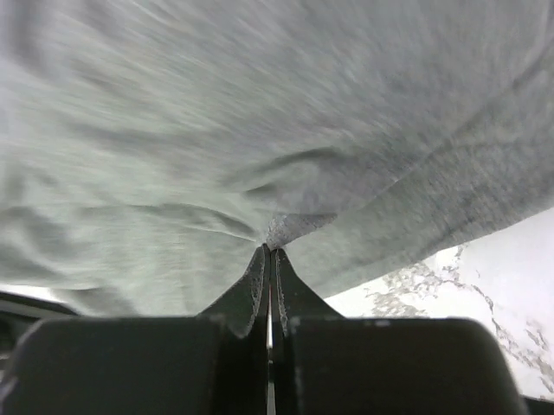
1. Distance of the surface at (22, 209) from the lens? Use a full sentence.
The range from the camera to the surface at (22, 209) is 230 mm.
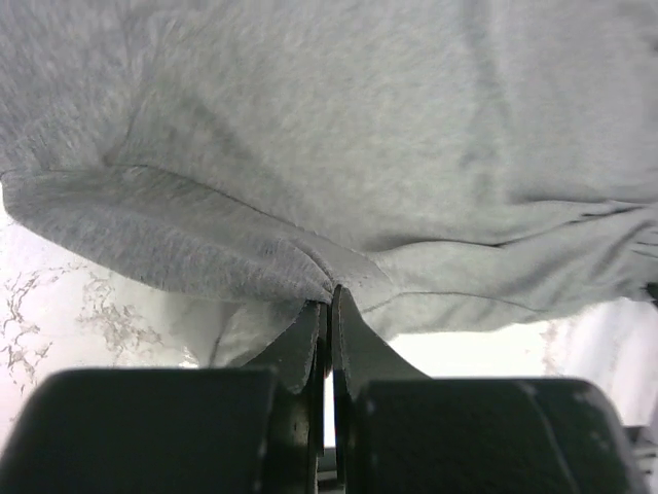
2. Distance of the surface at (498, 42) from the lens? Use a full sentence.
The range from the camera to the surface at (498, 42) is 314 mm.
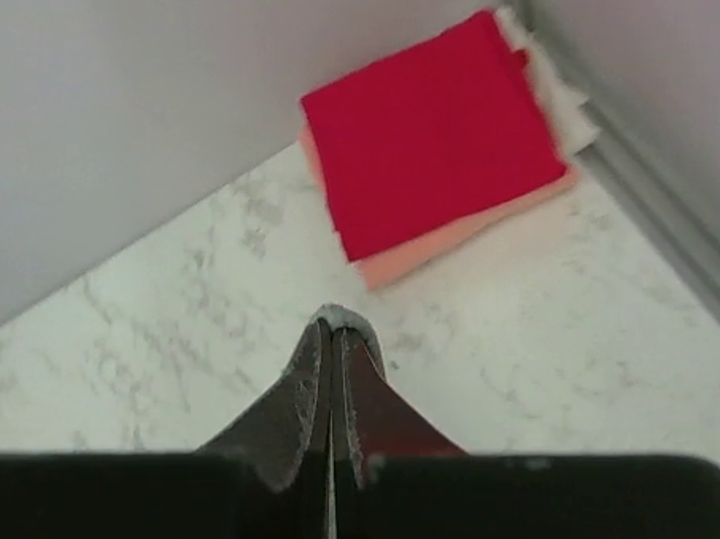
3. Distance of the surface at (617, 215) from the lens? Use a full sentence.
The range from the camera to the surface at (617, 215) is 626 mm.
